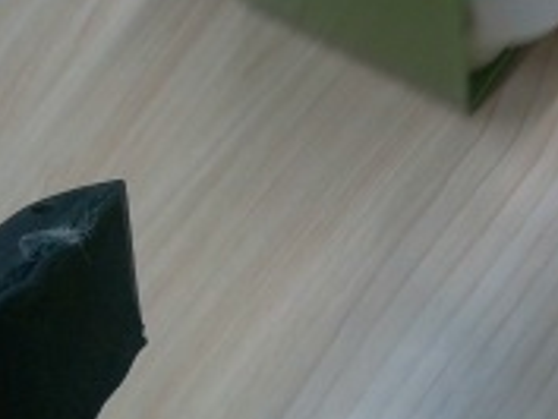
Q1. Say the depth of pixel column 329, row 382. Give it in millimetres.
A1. 181 mm

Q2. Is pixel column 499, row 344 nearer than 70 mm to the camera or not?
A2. no

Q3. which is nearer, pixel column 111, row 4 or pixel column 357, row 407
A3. pixel column 357, row 407

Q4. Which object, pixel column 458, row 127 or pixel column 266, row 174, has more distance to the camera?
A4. pixel column 266, row 174

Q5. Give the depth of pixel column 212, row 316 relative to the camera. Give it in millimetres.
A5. 214 mm

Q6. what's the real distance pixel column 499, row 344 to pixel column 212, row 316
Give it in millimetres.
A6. 91 mm

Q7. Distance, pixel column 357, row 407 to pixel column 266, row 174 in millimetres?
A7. 84 mm

